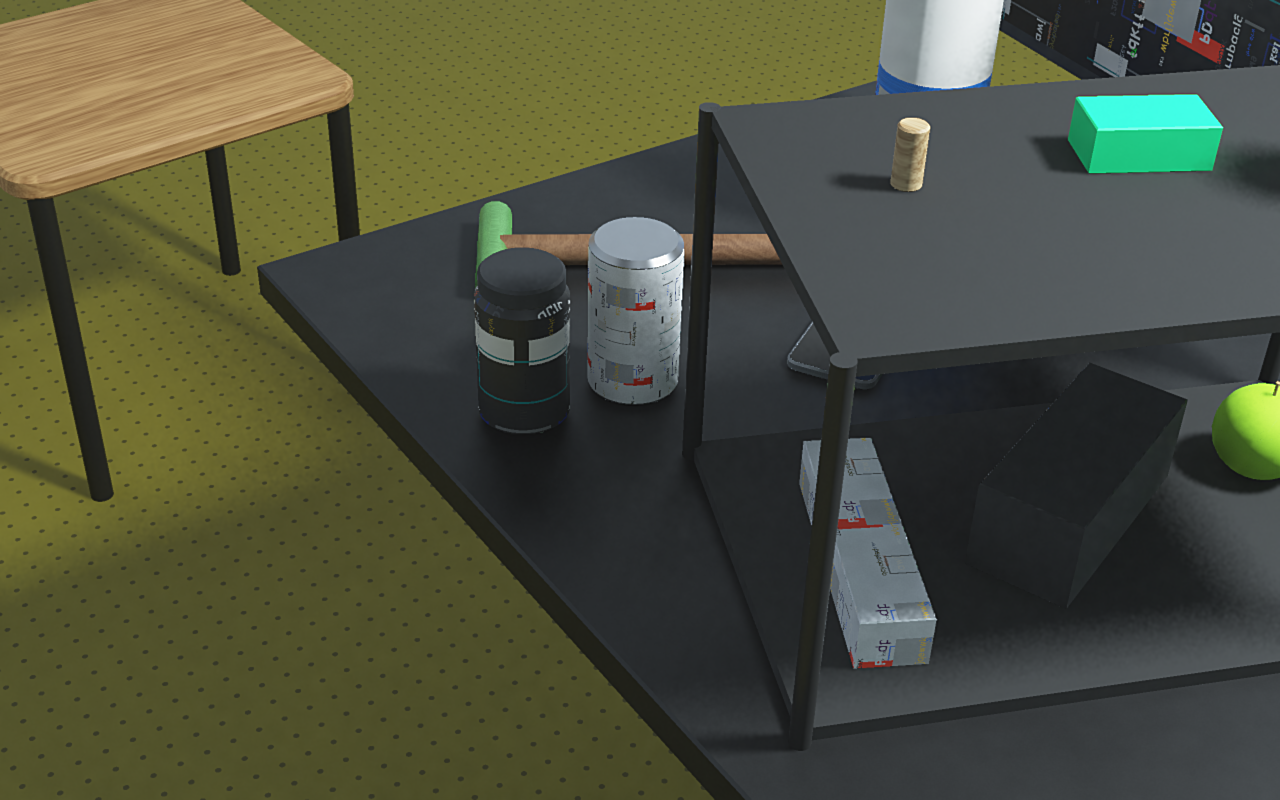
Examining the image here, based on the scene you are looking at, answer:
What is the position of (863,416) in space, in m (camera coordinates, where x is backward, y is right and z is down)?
(-1.216, 0.160, 0.012)

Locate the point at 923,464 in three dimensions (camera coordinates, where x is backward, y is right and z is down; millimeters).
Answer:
(-1156, 193, 44)

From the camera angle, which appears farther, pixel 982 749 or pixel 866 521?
pixel 866 521

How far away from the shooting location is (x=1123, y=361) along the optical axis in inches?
50.38

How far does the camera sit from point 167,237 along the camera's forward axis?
8.690 feet

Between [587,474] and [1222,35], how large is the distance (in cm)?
56.0

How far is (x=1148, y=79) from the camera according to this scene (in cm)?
106.5

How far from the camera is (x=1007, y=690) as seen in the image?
38.85 inches

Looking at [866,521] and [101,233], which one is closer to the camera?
[866,521]

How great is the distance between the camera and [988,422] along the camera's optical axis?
1196 mm

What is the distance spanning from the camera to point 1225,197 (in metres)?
0.94

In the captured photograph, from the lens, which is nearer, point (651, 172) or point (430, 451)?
point (430, 451)

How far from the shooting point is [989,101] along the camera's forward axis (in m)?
1.03

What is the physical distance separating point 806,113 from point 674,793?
95.9 centimetres

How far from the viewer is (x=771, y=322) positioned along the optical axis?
131.1cm

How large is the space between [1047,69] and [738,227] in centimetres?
197.6

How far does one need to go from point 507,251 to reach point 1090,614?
448mm
